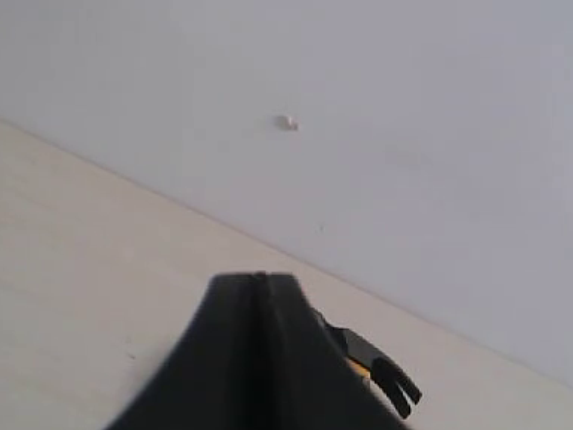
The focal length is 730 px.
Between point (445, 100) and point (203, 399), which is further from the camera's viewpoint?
point (445, 100)

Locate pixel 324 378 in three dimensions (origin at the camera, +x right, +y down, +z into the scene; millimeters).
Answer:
(4, 18, 87)

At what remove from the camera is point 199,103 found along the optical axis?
661mm

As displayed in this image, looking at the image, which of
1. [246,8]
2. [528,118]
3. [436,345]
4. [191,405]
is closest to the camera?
[191,405]

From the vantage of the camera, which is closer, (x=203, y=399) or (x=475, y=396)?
(x=203, y=399)

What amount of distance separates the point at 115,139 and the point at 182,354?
23.96 inches

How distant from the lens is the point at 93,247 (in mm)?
579

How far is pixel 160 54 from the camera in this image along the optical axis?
0.634m

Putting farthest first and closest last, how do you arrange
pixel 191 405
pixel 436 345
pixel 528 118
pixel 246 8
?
pixel 436 345 → pixel 528 118 → pixel 246 8 → pixel 191 405

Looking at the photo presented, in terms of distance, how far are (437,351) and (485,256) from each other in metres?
0.107

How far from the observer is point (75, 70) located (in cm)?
63.7

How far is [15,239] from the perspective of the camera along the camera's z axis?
0.535 meters

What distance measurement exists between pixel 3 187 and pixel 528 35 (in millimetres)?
462

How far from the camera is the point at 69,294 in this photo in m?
0.519

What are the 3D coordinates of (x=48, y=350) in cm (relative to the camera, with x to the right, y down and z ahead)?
(-14.9, 8.4, 46.7)

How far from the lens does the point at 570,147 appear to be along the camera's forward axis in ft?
2.310

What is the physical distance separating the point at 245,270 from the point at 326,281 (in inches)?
4.19

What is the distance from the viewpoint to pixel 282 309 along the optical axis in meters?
0.103

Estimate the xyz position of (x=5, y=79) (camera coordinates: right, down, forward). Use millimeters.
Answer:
(-250, -120, 636)

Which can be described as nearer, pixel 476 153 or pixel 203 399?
pixel 203 399

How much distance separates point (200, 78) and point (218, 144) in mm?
68

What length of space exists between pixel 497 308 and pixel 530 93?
24.2cm

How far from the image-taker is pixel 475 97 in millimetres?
673
